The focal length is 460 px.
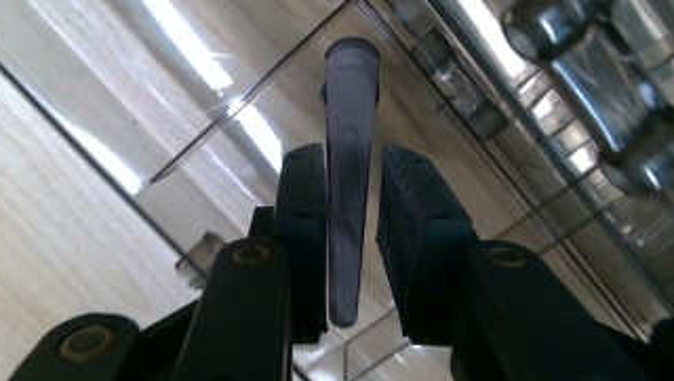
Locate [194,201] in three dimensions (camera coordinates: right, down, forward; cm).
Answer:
(-4.9, 0.4, 15.7)

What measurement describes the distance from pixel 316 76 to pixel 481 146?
0.198 ft

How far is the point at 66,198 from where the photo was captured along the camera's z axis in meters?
0.15

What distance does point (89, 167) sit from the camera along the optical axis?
0.15 metres

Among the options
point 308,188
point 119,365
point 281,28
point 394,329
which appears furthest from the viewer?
point 394,329

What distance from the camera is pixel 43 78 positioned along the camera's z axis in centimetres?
14.4

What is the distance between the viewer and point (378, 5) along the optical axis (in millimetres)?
144

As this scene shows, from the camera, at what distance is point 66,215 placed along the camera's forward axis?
15.6cm

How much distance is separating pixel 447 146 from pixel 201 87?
0.09 metres

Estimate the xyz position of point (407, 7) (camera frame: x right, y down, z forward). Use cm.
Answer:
(2.2, -5.9, 14.5)

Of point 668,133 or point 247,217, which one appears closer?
point 668,133

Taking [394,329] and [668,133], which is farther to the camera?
[394,329]

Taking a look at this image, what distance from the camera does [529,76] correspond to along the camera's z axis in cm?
15.2

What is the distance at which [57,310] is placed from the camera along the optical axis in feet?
0.54

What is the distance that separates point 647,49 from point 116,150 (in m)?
0.18

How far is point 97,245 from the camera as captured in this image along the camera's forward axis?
159 millimetres

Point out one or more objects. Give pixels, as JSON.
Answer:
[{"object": "small grey tube", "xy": [348, 177]}]
